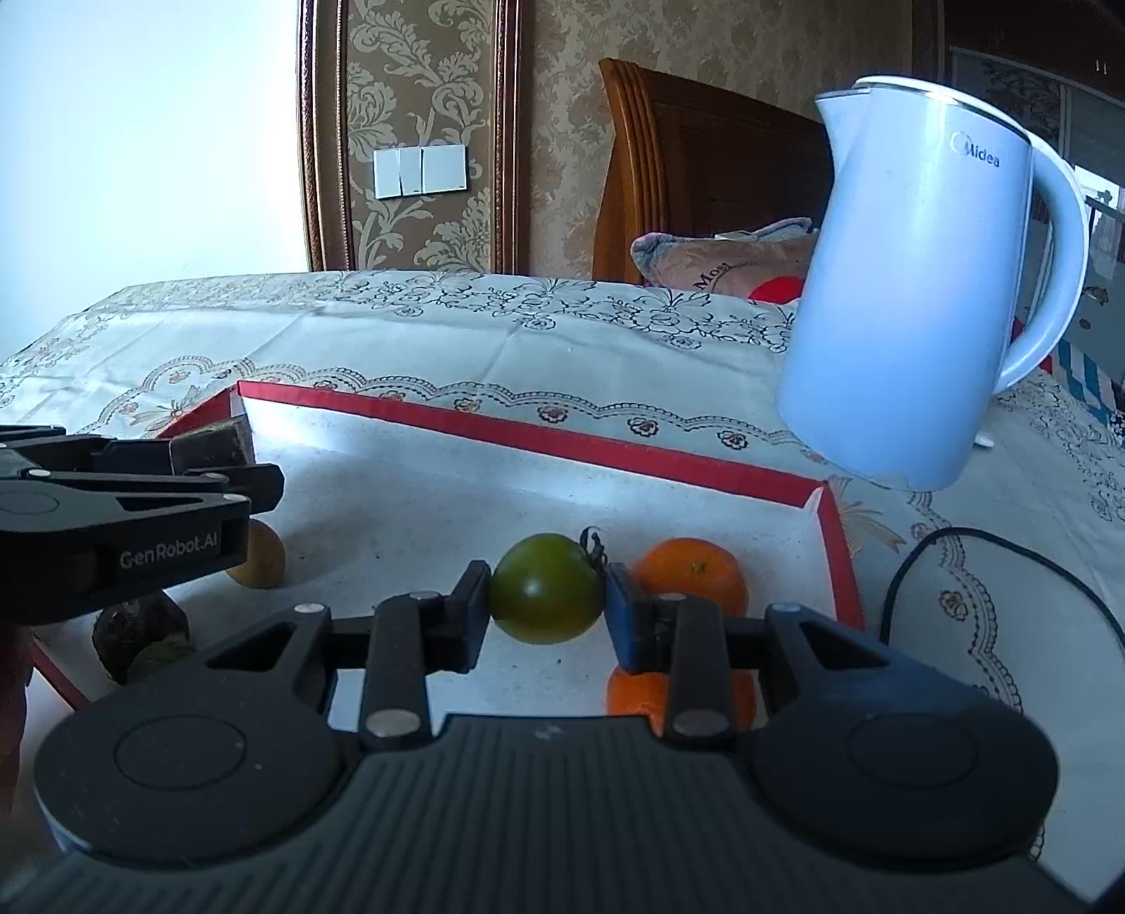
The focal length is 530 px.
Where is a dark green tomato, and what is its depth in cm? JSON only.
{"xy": [547, 598], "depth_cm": 12.5}
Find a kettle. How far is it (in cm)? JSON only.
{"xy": [908, 310], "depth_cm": 23.1}
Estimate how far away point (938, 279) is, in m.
0.214
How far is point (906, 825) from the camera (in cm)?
3.2
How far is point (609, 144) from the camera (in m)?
1.070
